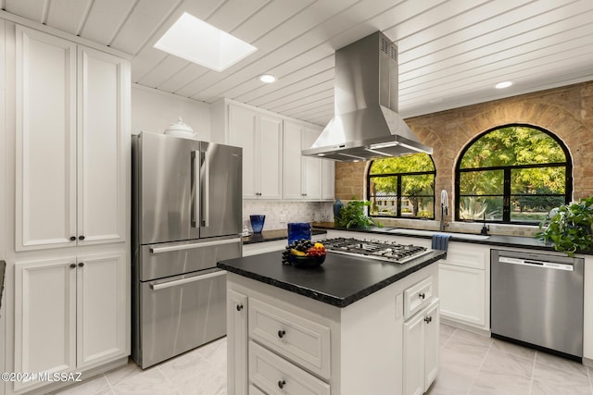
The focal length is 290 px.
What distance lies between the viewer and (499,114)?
3.23 m

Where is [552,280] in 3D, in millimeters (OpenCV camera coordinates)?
(2158, 702, 2430)

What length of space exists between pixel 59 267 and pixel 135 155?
96cm

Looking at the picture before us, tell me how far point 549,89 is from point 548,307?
6.92 feet

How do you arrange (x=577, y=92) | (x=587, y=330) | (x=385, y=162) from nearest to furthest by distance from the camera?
(x=587, y=330), (x=577, y=92), (x=385, y=162)

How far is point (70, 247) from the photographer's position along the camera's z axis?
2.06 m

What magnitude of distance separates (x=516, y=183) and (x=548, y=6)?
2.06 metres

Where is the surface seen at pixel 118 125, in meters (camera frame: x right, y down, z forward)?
(-1.40, -0.57, 2.27)

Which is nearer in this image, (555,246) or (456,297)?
(555,246)

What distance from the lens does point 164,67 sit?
2520mm

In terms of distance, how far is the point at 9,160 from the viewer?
1.84 m

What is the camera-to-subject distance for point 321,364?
4.07 ft

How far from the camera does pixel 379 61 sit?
1988 mm

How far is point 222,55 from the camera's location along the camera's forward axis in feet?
8.26

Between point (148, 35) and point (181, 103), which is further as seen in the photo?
point (181, 103)

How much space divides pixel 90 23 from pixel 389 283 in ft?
8.04

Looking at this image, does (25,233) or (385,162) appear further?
(385,162)

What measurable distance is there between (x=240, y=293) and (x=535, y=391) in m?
2.18

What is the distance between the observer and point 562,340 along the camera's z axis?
240cm

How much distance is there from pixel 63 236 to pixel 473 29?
124 inches

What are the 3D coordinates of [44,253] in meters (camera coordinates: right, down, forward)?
(-1.71, 0.38, 1.96)

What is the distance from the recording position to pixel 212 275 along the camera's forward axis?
268cm

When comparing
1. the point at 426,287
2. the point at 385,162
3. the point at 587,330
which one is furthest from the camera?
the point at 385,162
